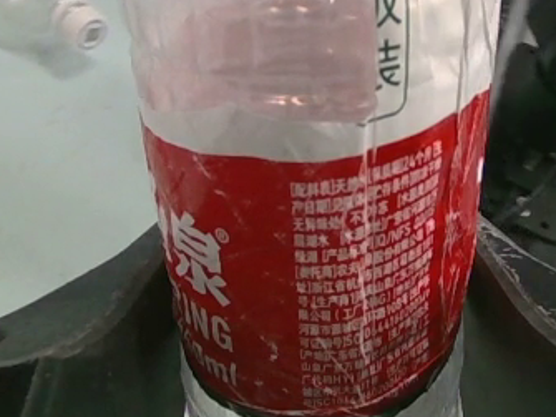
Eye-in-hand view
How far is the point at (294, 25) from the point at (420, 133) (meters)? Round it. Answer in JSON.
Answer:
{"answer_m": 0.02}
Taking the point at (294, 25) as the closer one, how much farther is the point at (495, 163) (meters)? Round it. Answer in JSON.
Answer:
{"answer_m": 0.38}
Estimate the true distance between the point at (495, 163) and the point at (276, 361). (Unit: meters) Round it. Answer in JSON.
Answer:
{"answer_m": 0.40}
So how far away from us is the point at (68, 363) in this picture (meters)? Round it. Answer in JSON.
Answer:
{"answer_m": 0.08}
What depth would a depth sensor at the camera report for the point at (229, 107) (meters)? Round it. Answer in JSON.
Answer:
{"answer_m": 0.08}
